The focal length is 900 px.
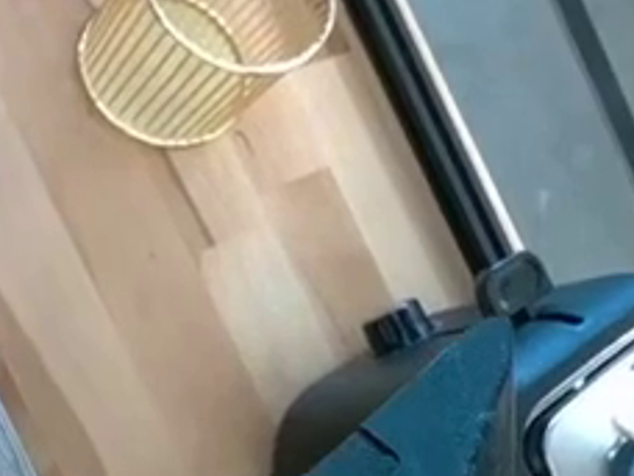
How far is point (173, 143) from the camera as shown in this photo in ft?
1.454

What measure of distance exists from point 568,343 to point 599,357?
0.012m

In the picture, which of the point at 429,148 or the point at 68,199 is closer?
the point at 68,199

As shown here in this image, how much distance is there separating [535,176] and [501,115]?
12.7cm

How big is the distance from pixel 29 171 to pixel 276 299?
12.1 cm

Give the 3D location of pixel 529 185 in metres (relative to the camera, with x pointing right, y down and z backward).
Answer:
(0.387, -0.096, -1.609)

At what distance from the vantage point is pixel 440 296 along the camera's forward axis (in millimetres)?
491

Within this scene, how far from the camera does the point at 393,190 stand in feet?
1.622

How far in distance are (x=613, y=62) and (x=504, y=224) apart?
4.645ft

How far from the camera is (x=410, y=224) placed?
49.3 cm

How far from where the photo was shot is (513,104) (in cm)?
163.6

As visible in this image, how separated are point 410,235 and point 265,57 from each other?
0.119 metres

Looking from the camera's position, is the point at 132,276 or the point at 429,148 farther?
the point at 429,148

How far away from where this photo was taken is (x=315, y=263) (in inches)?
18.30

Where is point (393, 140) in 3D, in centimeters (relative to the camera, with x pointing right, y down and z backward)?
(4.4, -5.4, -50.1)

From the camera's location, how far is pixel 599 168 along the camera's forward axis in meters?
1.690

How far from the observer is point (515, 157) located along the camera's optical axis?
5.274ft

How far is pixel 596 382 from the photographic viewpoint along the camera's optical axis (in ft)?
0.987

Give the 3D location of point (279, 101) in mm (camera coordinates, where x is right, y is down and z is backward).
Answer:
(-16, -70, -477)

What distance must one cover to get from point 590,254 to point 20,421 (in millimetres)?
1386
